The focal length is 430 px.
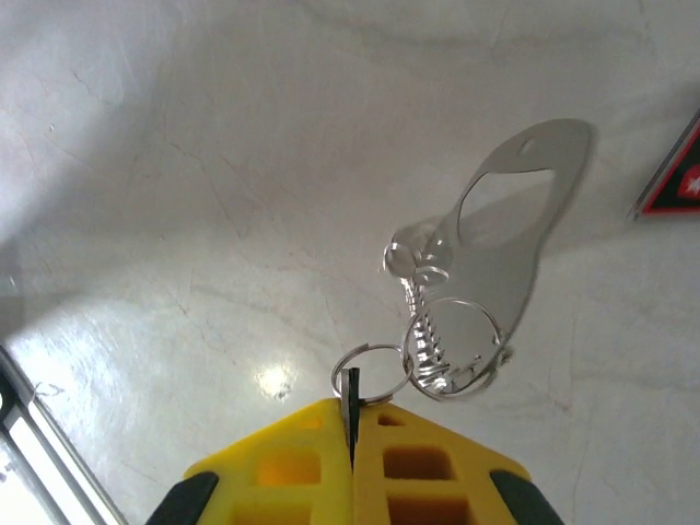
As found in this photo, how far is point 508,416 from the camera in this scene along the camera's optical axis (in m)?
0.226

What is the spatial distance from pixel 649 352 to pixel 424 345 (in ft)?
0.354

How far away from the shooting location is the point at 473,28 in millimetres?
230

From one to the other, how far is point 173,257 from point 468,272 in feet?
0.642

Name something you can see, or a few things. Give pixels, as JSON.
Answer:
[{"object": "keyring", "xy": [525, 219]}]

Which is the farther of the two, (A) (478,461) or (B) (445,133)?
(B) (445,133)

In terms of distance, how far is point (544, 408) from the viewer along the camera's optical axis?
22.1 centimetres

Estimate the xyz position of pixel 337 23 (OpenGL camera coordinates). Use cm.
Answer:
(-0.4, 14.4, -25.5)

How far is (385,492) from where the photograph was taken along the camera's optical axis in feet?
0.193

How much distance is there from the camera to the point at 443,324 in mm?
237

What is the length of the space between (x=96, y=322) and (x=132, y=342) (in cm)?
3.7

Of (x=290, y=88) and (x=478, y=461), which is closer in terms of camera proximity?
(x=478, y=461)

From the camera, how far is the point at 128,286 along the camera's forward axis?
309 millimetres

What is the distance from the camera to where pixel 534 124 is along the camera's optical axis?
0.725 ft

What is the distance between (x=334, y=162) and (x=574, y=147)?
0.424 ft

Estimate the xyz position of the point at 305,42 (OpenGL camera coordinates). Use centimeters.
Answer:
(-2.4, 13.6, -26.2)

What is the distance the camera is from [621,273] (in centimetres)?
20.9

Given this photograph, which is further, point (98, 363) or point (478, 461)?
point (98, 363)
